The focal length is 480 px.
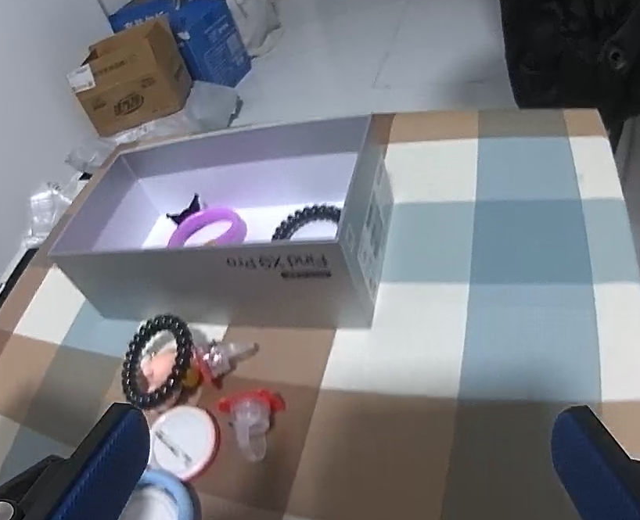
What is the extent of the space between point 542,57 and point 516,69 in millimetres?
52

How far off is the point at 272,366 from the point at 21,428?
0.18 metres

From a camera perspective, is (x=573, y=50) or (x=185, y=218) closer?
(x=185, y=218)

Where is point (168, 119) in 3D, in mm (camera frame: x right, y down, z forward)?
(-392, -360, 1162)

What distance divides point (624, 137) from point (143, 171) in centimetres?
59.5

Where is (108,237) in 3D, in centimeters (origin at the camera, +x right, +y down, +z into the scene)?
(-14.3, -1.6, 30.3)

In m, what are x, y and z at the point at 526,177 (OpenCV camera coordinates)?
(0.125, -0.051, 0.273)

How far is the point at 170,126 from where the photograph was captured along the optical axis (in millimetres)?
1145

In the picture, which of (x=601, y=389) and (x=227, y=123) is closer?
(x=601, y=389)

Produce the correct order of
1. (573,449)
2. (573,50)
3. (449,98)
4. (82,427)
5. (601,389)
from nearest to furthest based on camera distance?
(573,449) → (601,389) → (82,427) → (573,50) → (449,98)

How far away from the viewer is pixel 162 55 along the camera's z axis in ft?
3.59

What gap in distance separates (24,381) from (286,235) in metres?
0.21

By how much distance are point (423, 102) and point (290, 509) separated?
1099 millimetres

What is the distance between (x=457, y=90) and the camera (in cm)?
113.3

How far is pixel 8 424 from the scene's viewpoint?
0.848ft

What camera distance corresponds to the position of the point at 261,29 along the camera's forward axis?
1.58m

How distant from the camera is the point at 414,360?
0.22 meters

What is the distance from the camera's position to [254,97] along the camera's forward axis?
4.522ft

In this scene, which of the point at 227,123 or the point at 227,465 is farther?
the point at 227,123

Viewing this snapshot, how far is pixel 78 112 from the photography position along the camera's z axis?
3.923ft

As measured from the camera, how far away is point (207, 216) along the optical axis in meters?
0.32

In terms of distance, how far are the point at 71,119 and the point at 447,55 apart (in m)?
1.08

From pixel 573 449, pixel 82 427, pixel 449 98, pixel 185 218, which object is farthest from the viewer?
pixel 449 98
